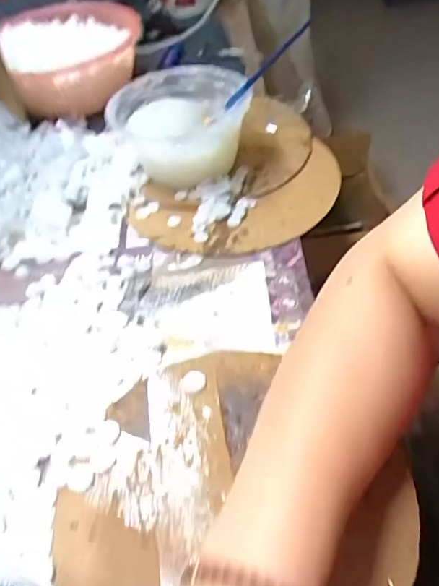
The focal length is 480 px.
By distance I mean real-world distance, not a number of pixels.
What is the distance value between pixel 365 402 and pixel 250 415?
0.120m

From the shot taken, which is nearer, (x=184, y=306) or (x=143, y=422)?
(x=143, y=422)

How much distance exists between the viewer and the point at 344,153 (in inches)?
51.74

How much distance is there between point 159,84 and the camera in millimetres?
579

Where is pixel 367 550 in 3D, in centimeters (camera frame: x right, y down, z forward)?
(9.0, 15.6, 27.4)

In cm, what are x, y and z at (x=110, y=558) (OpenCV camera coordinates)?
(-6.9, 16.8, 29.2)

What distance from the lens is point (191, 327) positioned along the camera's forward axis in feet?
1.344

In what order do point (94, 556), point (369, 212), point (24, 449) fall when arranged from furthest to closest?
point (369, 212) > point (24, 449) > point (94, 556)

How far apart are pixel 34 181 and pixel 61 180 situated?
2.8 cm

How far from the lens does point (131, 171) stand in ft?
1.803

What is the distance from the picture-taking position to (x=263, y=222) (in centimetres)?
48.7

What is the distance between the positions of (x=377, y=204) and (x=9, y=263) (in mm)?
1343

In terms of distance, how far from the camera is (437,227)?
0.242m

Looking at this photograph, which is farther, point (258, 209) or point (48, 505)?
point (258, 209)

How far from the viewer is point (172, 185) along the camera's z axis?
1.846 ft

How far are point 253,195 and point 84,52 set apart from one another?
1.478 ft

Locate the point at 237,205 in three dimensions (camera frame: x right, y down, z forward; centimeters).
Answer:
(1.9, -8.8, 49.9)

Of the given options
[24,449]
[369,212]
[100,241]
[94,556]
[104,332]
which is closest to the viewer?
[94,556]

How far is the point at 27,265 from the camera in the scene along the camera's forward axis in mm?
491

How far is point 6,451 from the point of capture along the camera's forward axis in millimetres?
346

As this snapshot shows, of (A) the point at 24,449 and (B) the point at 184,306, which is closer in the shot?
(A) the point at 24,449

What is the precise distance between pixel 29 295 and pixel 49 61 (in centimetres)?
51.7

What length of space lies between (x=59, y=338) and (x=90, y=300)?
0.048 m
